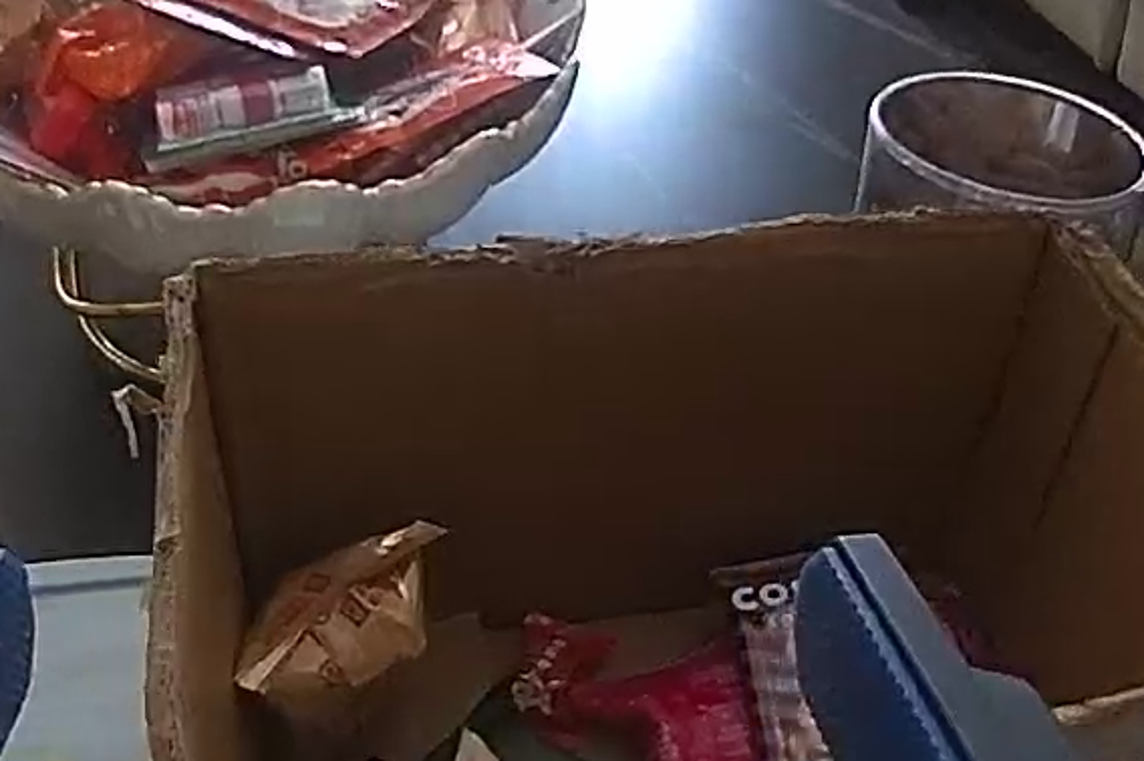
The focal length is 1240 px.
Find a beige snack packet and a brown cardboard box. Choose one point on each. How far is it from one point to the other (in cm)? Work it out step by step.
Beige snack packet: at (343, 617), depth ~ 29.5 cm
Brown cardboard box: at (623, 417), depth ~ 31.9 cm
Offset in the image plane ~ 8.6 cm
Depth offset = 31.9 - 29.5 = 2.4 cm
Distance = sqrt(offset in the image plane**2 + depth offset**2) = sqrt(8.6**2 + 2.4**2) = 8.9 cm
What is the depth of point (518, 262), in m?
0.290
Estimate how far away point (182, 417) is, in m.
0.249
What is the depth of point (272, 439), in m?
0.313
